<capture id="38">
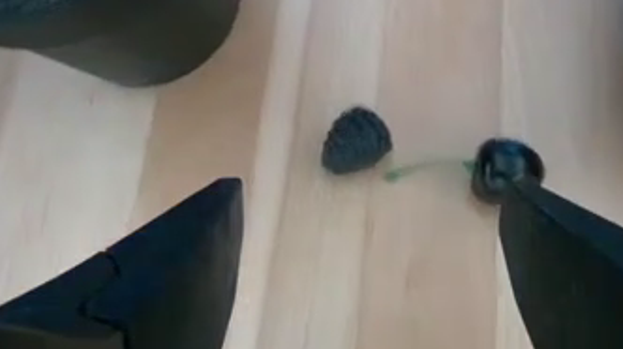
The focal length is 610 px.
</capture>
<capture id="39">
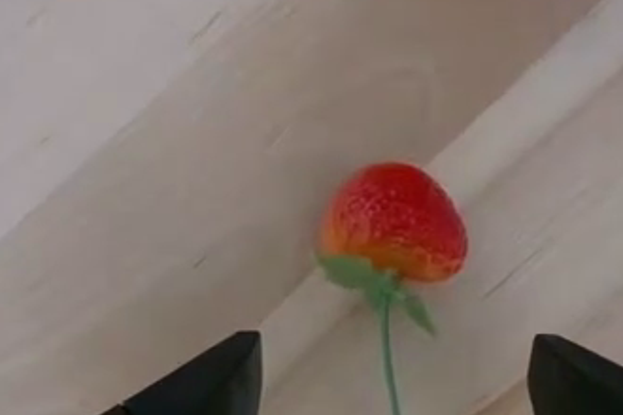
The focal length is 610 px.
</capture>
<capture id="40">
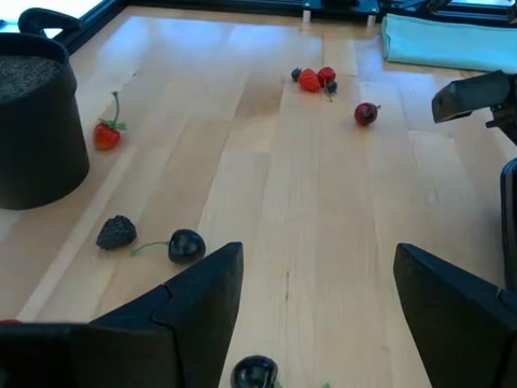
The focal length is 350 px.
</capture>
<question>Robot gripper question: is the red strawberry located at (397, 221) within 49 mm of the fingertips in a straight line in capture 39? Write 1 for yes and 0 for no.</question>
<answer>1</answer>
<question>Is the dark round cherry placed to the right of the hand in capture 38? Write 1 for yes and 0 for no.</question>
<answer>1</answer>
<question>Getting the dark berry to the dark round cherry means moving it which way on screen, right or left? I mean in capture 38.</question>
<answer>right</answer>
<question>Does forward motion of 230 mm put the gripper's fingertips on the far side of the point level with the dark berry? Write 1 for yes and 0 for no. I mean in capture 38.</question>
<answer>1</answer>
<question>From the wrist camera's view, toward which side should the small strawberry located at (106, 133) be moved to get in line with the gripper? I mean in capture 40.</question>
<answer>right</answer>
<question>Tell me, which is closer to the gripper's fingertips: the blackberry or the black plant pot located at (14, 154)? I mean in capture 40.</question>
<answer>the blackberry</answer>
